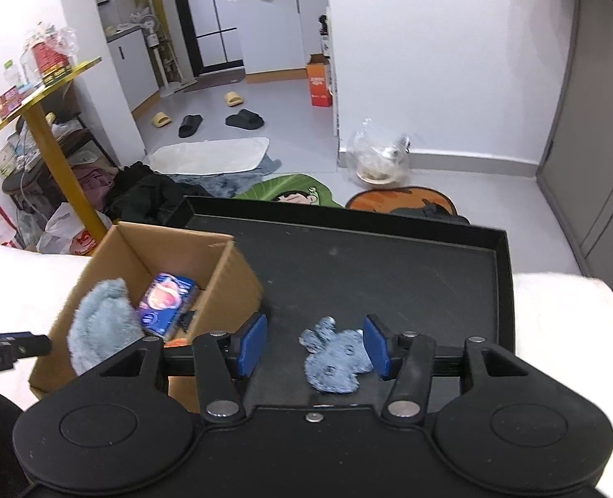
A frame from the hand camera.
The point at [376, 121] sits 1026 millimeters from the camera.
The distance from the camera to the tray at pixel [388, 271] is 304 millimeters.
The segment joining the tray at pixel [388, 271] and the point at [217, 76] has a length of 2659 millimeters.
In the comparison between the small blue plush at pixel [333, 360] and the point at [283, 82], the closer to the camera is the small blue plush at pixel [333, 360].
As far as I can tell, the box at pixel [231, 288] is 228 millimeters from the camera.
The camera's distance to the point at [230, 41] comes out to 2182 millimeters.
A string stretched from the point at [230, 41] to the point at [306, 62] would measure 880 millimeters.
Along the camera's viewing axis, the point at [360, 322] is 275 millimeters out.
